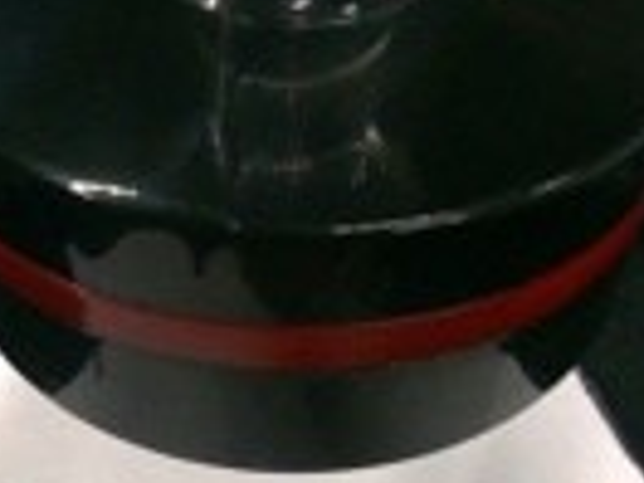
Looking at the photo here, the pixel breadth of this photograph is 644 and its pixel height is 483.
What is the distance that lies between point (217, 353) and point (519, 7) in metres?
0.03

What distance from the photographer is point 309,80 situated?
0.07 meters

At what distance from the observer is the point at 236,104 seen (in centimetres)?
6.7

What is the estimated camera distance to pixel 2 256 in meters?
0.07

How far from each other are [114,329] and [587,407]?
11.0cm

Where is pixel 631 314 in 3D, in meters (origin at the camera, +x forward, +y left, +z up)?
(0.094, -0.026, -0.006)

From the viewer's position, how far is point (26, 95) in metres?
0.07

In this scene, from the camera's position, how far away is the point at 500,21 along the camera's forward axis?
0.07 metres

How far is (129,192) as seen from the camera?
0.06 m

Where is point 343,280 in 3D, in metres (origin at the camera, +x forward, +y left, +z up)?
(0.062, -0.001, -0.002)

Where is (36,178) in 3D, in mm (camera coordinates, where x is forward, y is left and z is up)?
(63, 17, 4)

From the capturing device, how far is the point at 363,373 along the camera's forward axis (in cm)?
7.2

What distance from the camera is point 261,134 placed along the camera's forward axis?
6.5cm

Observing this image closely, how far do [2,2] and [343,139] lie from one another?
2.8 centimetres

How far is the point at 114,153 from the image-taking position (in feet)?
0.21

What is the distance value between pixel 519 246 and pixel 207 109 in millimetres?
21
